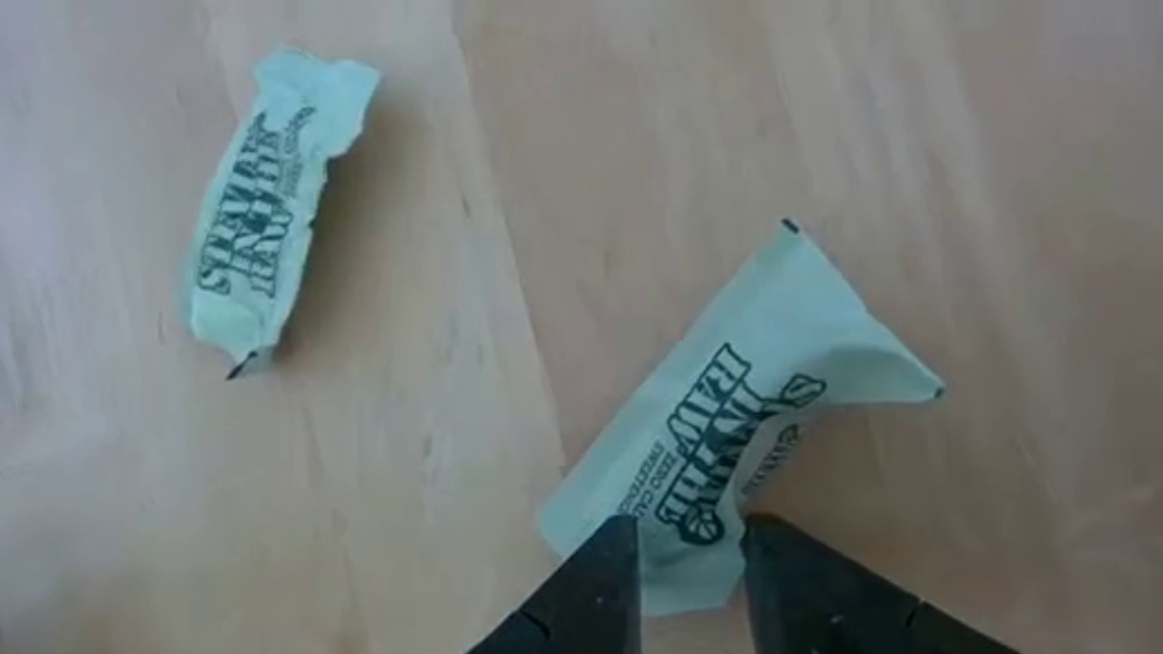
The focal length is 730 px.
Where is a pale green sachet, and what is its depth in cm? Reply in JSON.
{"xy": [301, 131], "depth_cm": 12.0}
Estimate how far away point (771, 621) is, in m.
0.091
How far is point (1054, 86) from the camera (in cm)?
9.3
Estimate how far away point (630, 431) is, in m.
0.108
